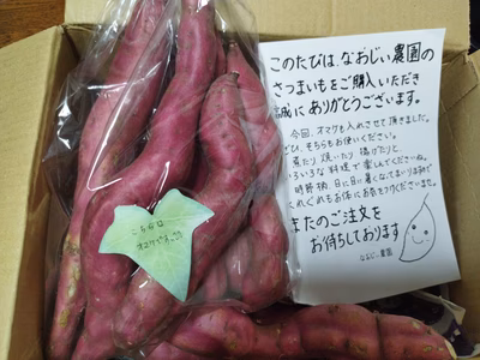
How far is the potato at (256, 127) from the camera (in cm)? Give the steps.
Edges: (235, 43), (272, 191)
Real span ~ 13.9 cm
Apparent span = sqrt((272 - 235)**2 + (191 - 43)**2) = 153 px
Focal length ~ 370 px
Distance = focal length * real span / apparent span = 370 * 13.9 / 153 = 33.6 cm
